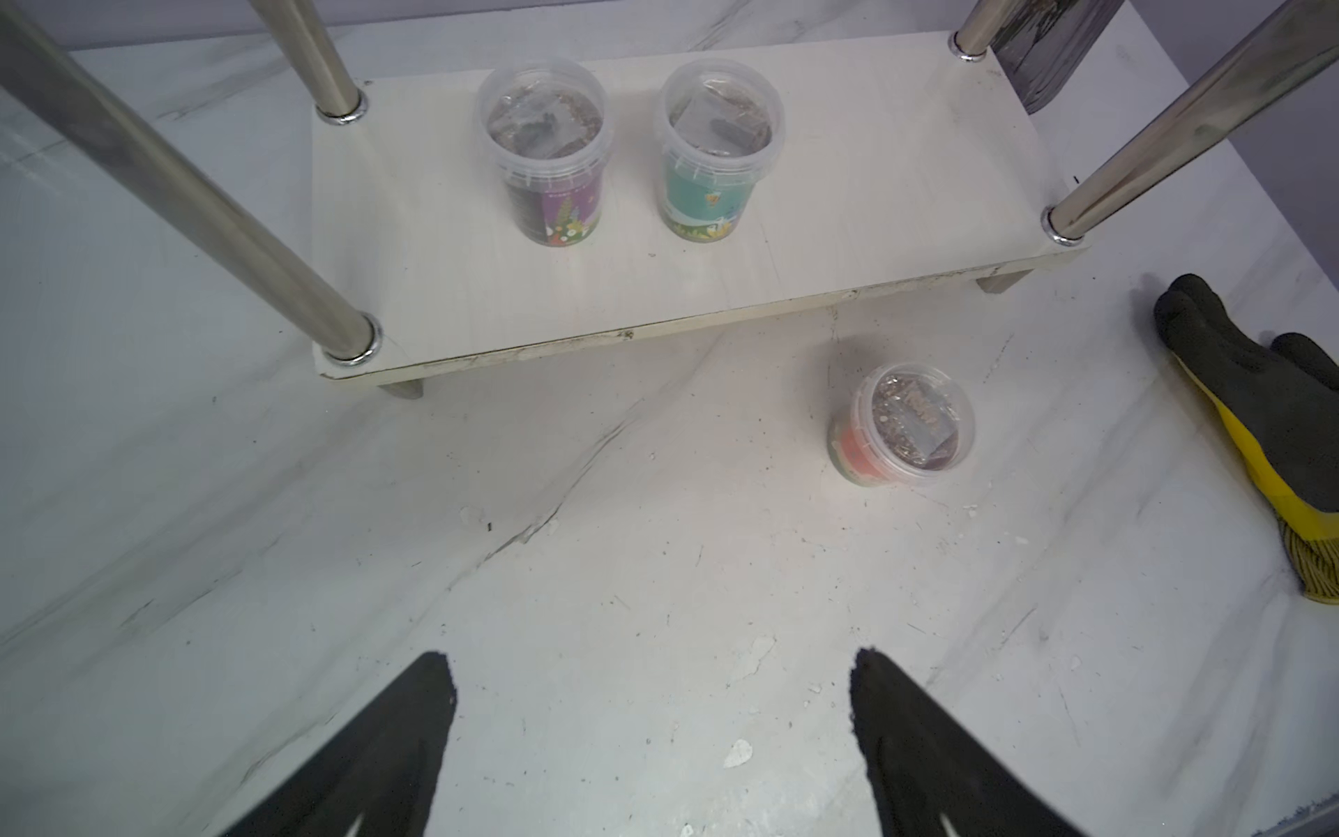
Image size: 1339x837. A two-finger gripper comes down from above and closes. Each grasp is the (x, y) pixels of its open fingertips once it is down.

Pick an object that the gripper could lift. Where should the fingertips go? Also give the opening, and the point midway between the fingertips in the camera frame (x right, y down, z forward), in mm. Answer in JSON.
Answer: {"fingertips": [[849, 370], [925, 501]], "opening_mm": 90, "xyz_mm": [147, 13, 304]}

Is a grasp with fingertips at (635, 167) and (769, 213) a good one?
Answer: Yes

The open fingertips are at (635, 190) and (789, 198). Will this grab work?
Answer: Yes

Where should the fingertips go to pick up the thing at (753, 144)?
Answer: [[636, 142], [785, 183]]

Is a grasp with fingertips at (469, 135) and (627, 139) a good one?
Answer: Yes

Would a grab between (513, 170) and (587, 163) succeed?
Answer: No

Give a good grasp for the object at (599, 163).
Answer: [[468, 174], [630, 160]]

